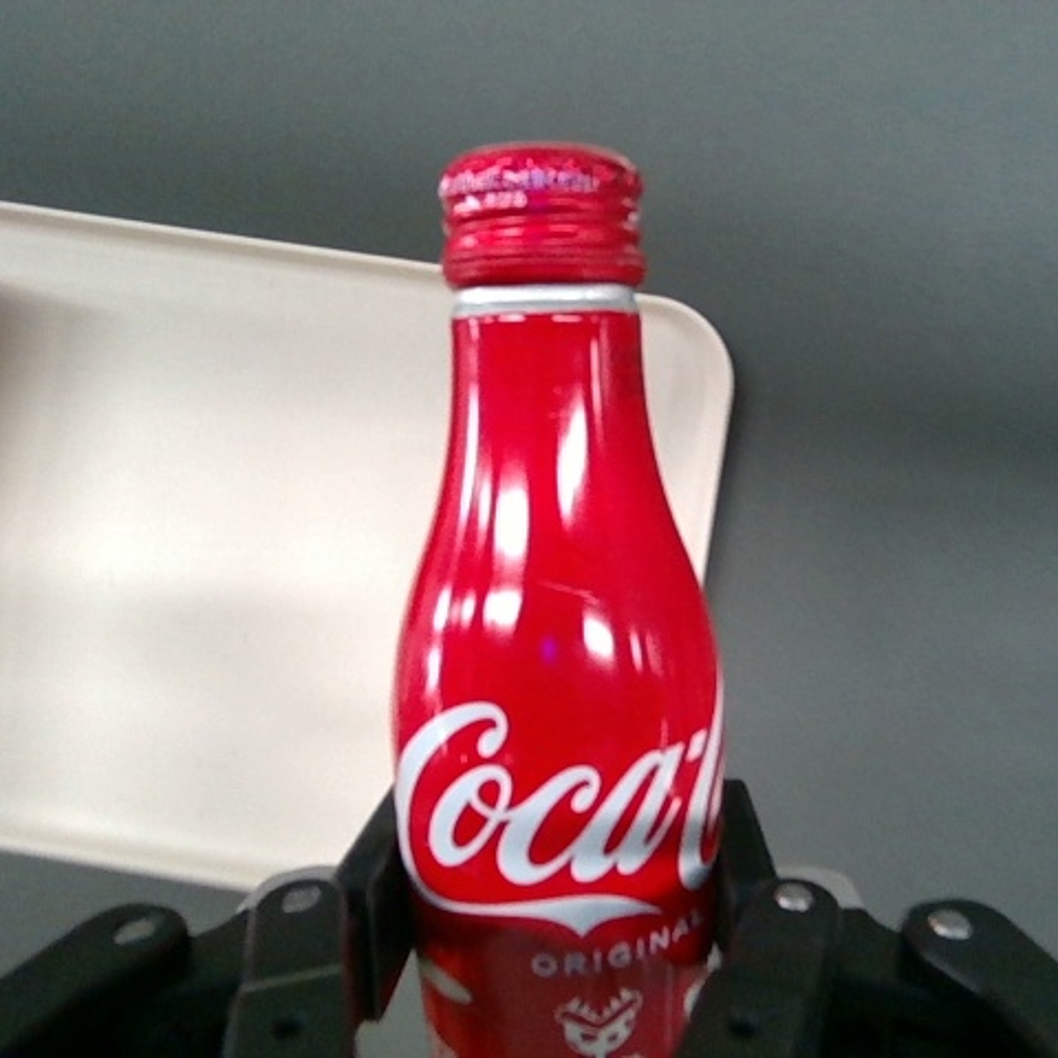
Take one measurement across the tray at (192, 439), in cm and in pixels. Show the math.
Physical span ≈ 27.2 cm
Edge pixels: (91, 862), (183, 229)
Apparent span = sqrt((183 - 91)^2 + (862 - 229)^2) = 640 px
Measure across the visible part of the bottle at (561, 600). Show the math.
Physical span ≈ 4.2 cm
Edge pixels: (411, 600), (704, 600)
Apparent span = 704 - 411 = 293 px
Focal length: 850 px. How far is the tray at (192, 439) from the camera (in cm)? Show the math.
Depth = focal length * physical span / apparent span = 850 * 27.2 / 640 = 36.1 cm
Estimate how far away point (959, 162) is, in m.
0.35
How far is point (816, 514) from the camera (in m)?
0.35
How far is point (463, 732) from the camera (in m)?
0.11
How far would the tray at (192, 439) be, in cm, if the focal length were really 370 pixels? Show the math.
Depth = focal length * physical span / apparent span = 370 * 27.2 / 640 = 15.7 cm
